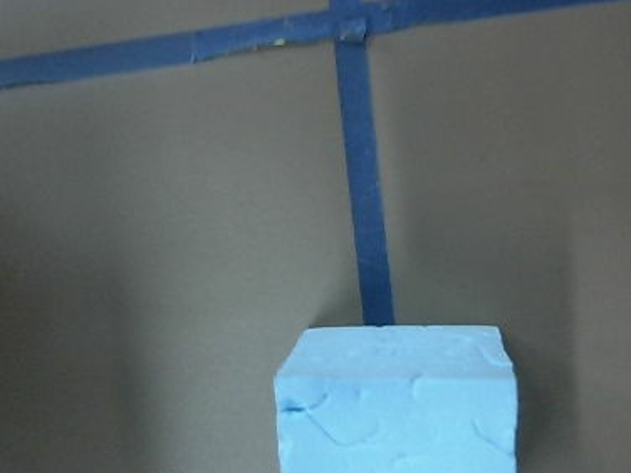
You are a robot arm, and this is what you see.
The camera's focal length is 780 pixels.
<question>I want to know how far the spot at (435, 358) is from the camera. Answer in centimeters. Reply in plain English.</question>
<answer>The spot at (435, 358) sits about 20.3 cm away.</answer>
<question>Guess how far the spot at (37, 200) is from the lens. Answer in centimeters. Reply in plain English.</question>
<answer>Roughly 25.7 cm from the viewpoint.</answer>
<question>Let me know the depth of the spot at (477, 118). Answer in centimeters. Reply in plain English.</question>
<answer>It's about 23.1 cm away.</answer>
